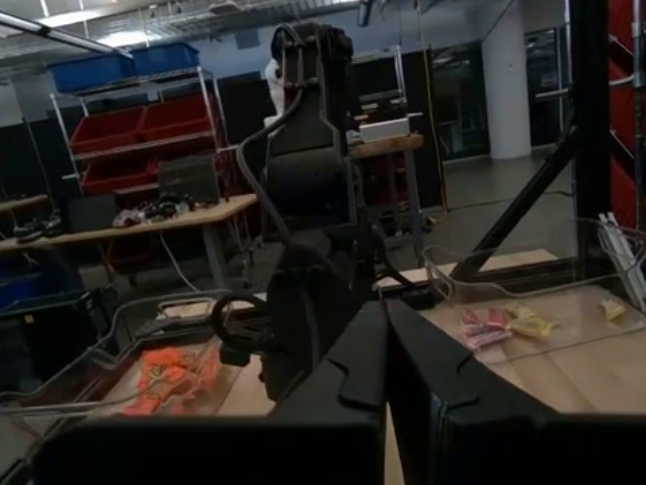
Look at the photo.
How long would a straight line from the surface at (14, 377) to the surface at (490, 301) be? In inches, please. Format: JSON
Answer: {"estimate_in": 101.9}
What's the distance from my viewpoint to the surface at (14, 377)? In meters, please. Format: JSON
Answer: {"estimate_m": 2.313}
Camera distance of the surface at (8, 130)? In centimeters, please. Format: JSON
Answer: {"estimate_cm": 364.1}
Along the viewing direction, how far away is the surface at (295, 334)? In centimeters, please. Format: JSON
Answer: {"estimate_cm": 29.8}
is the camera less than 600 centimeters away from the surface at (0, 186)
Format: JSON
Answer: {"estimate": true}
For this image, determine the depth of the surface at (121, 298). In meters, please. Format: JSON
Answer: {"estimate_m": 3.450}
